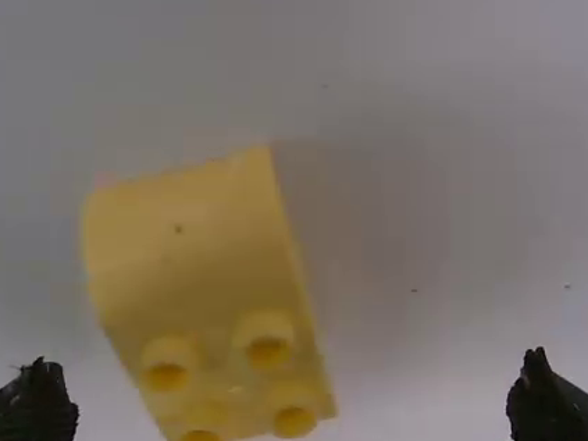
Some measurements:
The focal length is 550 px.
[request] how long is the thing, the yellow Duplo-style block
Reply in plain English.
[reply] Maybe 0.05 metres.
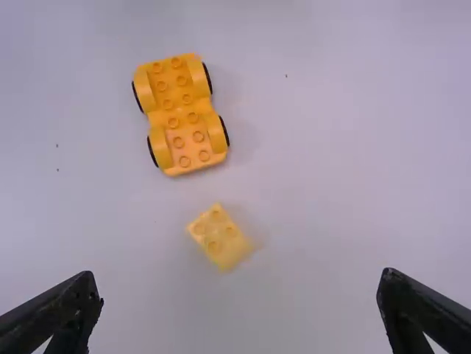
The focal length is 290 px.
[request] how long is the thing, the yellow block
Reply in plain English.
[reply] Maybe 0.05 metres.
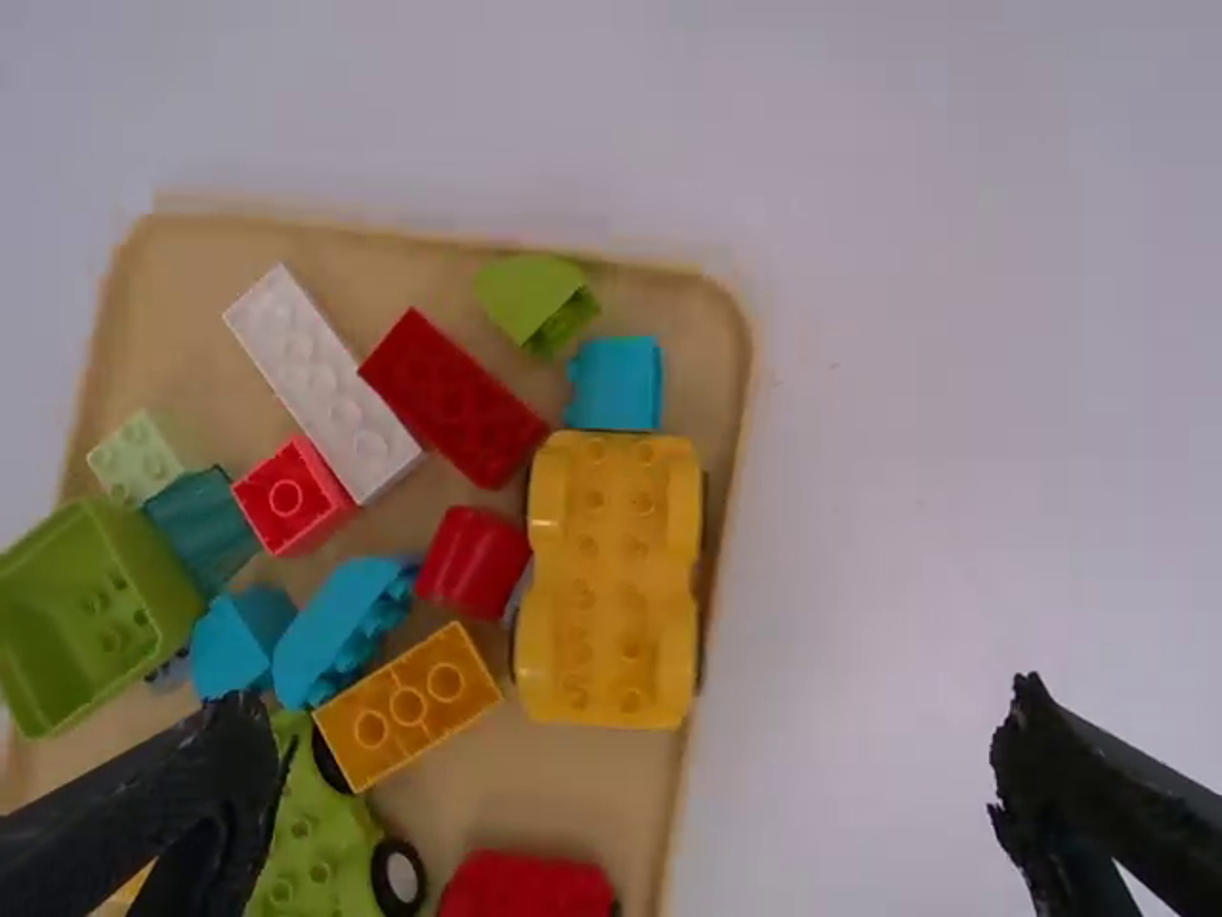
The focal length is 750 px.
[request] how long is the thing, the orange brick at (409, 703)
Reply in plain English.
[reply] Maybe 0.06 metres.
